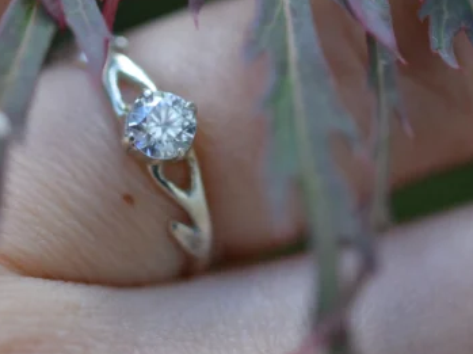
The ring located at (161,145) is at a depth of 8 cm.
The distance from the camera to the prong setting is 8 cm.
